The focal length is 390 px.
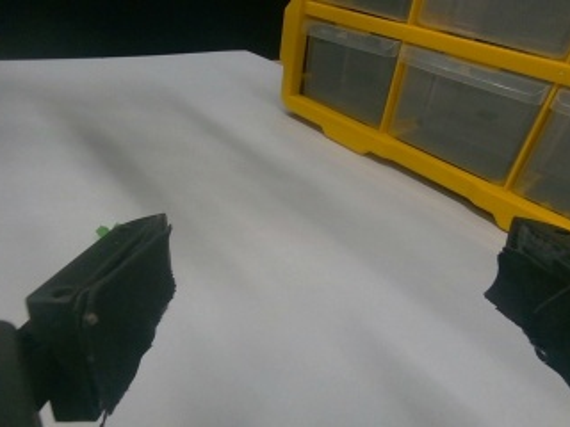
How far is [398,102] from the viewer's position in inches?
13.40

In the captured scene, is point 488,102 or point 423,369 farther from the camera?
point 488,102

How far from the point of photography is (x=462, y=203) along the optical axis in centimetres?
32.0

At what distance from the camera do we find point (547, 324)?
70 millimetres

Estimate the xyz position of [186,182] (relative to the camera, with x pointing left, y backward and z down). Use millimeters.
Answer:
(76, -301, -24)

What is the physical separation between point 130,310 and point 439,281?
0.204 metres

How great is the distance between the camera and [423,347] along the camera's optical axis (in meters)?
0.192

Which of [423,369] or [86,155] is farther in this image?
[86,155]

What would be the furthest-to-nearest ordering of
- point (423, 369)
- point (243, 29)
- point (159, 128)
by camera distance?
point (243, 29)
point (159, 128)
point (423, 369)

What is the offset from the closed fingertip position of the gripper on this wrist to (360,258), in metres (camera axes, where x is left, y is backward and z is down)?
(-0.037, -0.134, 0.020)

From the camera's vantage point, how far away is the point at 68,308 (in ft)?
0.205

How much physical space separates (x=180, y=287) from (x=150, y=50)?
521 millimetres

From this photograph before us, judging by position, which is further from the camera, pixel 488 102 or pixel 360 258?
pixel 488 102

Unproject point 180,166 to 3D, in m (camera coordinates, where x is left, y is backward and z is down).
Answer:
(0.086, -0.321, -0.039)

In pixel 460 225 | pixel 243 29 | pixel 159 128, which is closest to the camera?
pixel 460 225

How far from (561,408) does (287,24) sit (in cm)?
38.6

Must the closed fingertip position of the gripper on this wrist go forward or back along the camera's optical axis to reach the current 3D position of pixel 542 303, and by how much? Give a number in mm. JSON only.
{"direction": "back", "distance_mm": 41}

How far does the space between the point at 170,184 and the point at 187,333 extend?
0.467 feet

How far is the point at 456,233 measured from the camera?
28.0 centimetres

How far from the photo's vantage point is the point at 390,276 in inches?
9.24

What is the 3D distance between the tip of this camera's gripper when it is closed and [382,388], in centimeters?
9.7

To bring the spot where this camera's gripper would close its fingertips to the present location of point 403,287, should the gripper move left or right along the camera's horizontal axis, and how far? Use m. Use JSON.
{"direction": "right", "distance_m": 0.059}

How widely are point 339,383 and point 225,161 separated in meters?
0.219

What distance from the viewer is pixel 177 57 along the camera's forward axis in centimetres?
60.6

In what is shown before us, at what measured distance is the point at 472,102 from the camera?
290 mm

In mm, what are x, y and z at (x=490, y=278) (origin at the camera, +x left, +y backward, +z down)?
(-131, -242, 41)

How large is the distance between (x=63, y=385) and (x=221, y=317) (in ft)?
0.436
